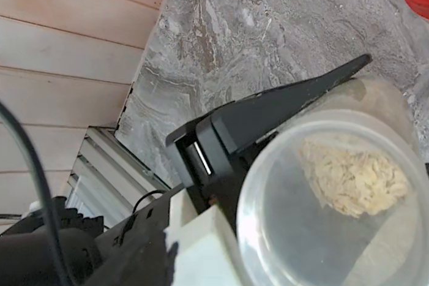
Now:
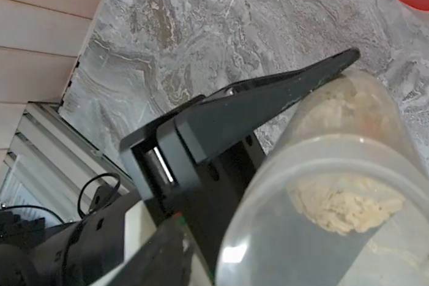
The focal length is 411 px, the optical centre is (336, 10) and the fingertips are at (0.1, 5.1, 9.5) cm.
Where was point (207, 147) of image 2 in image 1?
[238, 140]
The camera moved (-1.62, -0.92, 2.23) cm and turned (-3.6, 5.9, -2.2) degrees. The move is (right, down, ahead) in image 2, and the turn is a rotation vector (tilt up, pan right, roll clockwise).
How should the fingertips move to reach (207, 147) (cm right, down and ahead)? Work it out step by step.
Match in image 1: (238, 140)
Lens distortion: small
Without the rotation = (238, 140) rotated by (3.6, -5.9, 2.2) degrees = (190, 111)
Shift in y = 111 − 147 = -36 px
Pixels from centre = 111 − 10 = 101 px
Depth = (focal length × move down − pixels from centre × move ahead) ÷ shift = (411 × (-0.92) − 101 × 2.23) ÷ (-36) = (-378.12 − 225.23) ÷ (-36) = -603.35 ÷ (-36) = 16.8 cm
Right of the camera ≈ -5.3 cm
Down from the camera ≈ 5.2 cm
Offset = (right, down, depth) − fingertips = (-5.3, 5.2, 16.8) − (0.1, 5.1, 9.5) = (-5.4, 0.1, 7.3) cm
Between the fingers? no
